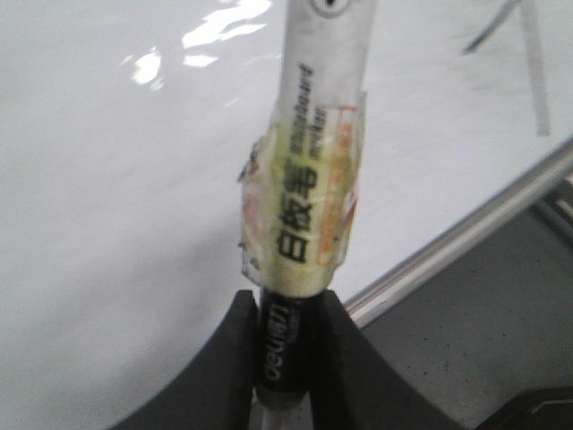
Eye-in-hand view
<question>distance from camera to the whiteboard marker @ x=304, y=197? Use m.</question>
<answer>I'd say 0.081 m.</answer>
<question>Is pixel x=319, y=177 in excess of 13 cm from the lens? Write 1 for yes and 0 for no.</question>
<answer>0</answer>
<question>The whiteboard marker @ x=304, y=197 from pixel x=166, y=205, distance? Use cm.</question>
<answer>11.6 cm or so.</answer>
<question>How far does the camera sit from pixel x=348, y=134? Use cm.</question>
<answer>Somewhere near 7.8 cm.</answer>
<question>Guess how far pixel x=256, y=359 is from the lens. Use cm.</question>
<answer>9.0 cm from the camera.</answer>
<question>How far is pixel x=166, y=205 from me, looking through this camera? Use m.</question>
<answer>Estimated at 0.184 m.</answer>
